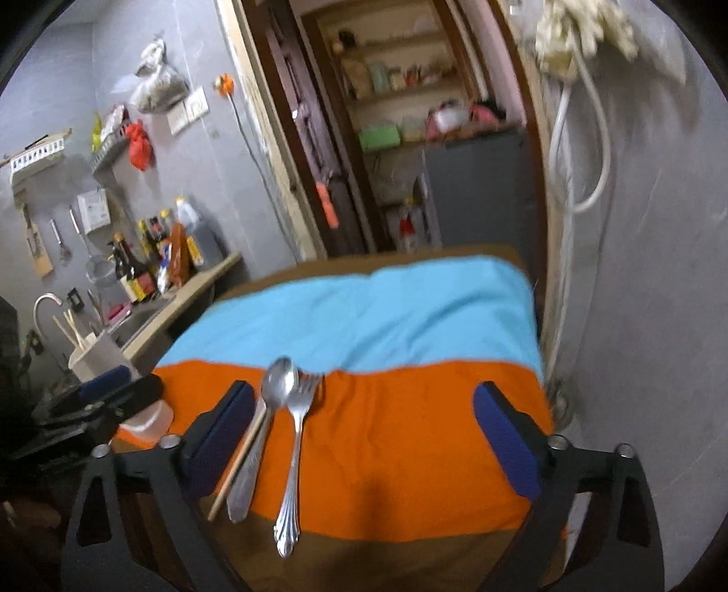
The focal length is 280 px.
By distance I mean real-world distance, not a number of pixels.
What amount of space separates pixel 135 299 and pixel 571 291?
143.9 cm

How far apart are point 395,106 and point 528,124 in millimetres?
1345

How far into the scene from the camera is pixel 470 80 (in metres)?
1.221

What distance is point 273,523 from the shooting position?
14.4 centimetres

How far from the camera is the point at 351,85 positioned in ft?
4.746

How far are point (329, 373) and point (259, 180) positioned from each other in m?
0.635

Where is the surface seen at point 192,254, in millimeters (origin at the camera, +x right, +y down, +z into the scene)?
(-525, -152, 745)

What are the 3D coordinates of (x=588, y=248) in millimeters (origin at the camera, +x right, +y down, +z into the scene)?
(618, -150, 565)

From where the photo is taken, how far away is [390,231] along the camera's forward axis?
1.998 meters

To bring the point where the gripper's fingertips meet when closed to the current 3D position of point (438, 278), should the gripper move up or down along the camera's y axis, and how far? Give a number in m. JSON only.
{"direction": "up", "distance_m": 0.066}

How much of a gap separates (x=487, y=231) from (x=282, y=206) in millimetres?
758

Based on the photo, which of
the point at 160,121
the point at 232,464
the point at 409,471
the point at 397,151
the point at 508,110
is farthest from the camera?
the point at 397,151

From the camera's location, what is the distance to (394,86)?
1.431 m

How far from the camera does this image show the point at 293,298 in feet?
1.239

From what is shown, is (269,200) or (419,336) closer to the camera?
(419,336)

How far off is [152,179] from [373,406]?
105.3cm

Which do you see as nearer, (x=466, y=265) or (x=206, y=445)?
(x=206, y=445)

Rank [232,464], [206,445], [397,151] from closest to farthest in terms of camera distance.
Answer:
[206,445], [232,464], [397,151]

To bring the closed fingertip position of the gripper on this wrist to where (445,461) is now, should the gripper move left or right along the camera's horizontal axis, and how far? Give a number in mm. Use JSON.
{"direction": "right", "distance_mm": 56}

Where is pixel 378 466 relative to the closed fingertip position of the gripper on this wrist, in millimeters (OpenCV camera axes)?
(11, 79, 45)

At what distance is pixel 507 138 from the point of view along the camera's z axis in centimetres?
78.2

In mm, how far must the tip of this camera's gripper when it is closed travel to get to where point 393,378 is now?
120

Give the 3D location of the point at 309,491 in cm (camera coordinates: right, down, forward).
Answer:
(-3.7, 13.4, 16.6)

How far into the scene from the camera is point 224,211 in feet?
2.478

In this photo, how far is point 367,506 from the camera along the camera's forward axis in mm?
148

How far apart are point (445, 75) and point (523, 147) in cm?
109.2

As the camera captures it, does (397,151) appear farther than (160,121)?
Yes
